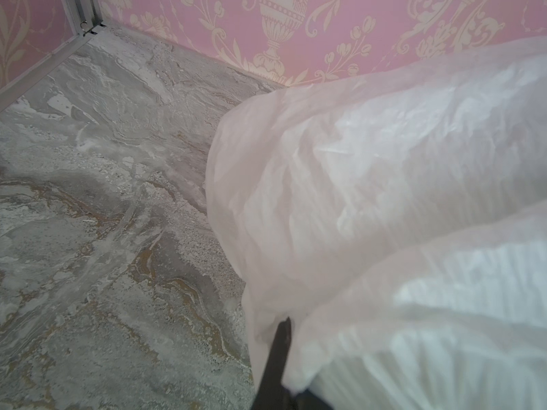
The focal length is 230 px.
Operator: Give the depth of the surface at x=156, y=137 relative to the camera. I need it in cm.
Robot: 31.4cm
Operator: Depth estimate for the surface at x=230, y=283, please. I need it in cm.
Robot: 24.5cm
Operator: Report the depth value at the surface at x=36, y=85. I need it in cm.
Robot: 30.5cm
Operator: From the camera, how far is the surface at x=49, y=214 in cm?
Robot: 23.6cm
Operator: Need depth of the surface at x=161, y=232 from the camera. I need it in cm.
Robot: 25.4cm
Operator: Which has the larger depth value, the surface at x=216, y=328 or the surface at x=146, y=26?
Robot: the surface at x=146, y=26
